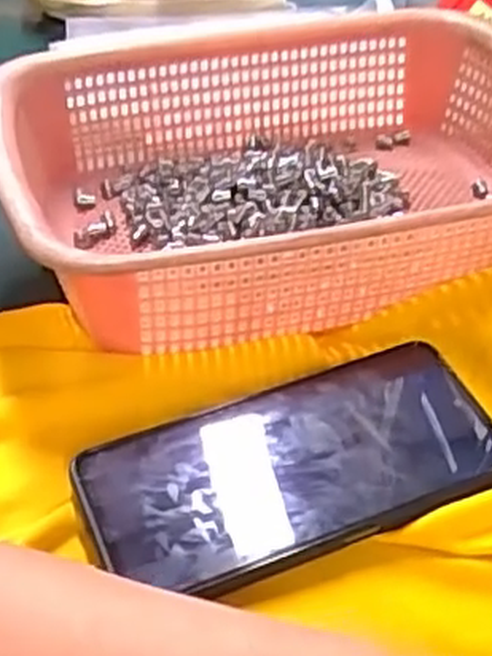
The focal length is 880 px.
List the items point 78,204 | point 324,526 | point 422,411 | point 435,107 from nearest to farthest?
point 324,526, point 422,411, point 78,204, point 435,107

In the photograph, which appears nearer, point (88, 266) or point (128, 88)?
point (88, 266)

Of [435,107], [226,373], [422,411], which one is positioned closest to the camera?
[422,411]

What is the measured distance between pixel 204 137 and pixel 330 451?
26.8 centimetres

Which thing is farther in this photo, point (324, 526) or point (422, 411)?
point (422, 411)

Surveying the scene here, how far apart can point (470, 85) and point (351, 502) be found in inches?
12.12

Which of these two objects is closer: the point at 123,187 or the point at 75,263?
the point at 75,263

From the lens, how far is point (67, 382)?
0.39 m

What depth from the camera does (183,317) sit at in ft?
1.25

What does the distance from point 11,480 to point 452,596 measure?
17.8 cm

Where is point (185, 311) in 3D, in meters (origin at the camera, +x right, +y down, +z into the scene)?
(-0.026, -0.007, 0.378)

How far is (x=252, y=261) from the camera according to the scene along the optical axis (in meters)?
0.36

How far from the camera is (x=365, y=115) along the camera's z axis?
567 mm

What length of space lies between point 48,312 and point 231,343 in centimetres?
8.9

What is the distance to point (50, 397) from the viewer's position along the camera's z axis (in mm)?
380

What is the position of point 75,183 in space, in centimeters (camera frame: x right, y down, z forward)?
(-9.7, -8.1, 51.8)

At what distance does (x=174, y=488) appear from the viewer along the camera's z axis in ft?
1.09

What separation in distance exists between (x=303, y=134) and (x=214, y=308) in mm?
218

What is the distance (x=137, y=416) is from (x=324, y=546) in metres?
0.10

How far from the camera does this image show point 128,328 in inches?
14.97

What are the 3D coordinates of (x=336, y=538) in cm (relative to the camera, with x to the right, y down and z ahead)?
(3.3, 7.7, 31.8)

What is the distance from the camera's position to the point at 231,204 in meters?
0.48

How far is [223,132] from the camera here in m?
0.55
